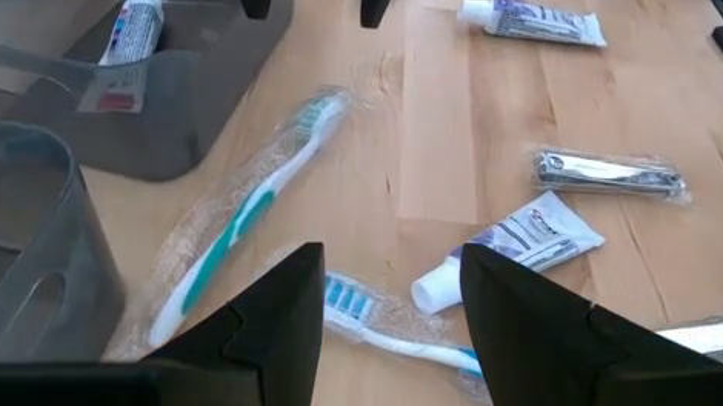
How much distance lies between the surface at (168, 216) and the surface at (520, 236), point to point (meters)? 0.167
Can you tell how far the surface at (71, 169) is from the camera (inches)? 6.0
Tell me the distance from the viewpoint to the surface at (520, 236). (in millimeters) 230
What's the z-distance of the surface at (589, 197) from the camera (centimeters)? 26.3
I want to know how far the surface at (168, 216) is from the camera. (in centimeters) 24.0
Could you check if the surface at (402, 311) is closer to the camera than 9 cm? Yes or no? No.
